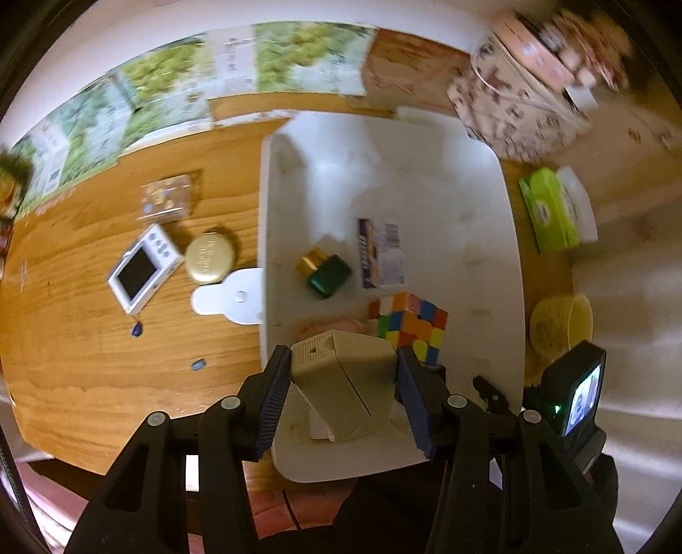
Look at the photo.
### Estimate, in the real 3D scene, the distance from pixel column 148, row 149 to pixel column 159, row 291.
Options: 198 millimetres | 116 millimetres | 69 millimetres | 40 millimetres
198 millimetres

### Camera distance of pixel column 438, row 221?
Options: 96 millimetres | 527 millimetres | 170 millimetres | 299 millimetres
299 millimetres

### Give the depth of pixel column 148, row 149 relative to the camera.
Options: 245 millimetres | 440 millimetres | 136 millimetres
245 millimetres

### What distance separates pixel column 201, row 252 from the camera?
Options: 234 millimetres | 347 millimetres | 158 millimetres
234 millimetres

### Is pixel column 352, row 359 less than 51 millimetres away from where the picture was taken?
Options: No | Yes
No

